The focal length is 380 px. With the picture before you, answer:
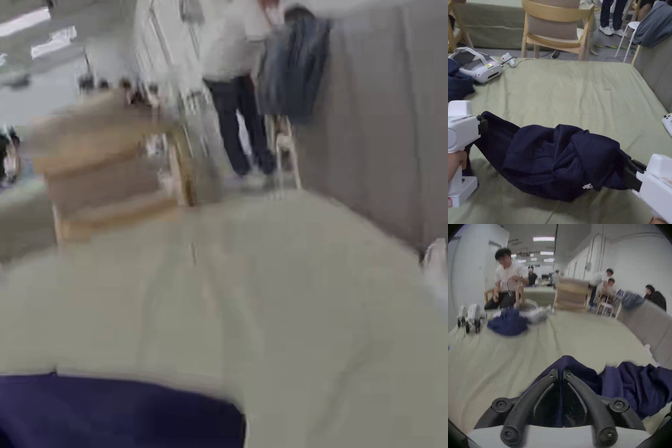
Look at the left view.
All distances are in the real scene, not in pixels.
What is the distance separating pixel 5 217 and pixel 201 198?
3.480 feet

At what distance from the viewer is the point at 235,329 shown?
0.468 meters

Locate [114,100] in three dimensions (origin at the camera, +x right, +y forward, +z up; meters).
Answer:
(-0.310, 1.135, 0.393)

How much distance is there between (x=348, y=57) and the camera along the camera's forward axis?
633 millimetres

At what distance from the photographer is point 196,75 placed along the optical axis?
4.685m

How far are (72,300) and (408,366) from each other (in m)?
0.522

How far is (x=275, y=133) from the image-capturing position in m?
2.957

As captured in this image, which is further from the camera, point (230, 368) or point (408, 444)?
point (230, 368)

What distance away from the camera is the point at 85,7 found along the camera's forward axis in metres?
6.947

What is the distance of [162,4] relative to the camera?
16.005ft

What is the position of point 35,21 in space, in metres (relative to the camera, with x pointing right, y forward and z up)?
(-3.299, 6.601, 4.373)

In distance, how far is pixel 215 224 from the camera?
2.822 ft

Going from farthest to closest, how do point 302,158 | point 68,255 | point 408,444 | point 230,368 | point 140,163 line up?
point 140,163 > point 302,158 > point 68,255 > point 230,368 > point 408,444

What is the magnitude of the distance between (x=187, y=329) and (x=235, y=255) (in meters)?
0.222

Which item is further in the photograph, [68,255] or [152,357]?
[68,255]

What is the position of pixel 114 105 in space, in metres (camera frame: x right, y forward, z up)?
(-0.311, 1.142, 0.379)

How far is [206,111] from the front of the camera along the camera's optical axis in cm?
469.4

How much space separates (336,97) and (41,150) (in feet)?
3.095

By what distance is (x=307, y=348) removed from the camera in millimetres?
417

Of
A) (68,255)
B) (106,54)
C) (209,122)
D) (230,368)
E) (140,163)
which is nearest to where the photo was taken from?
(230,368)

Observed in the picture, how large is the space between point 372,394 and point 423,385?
2.35 inches

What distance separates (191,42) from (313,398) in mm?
4628

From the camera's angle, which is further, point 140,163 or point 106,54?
point 106,54
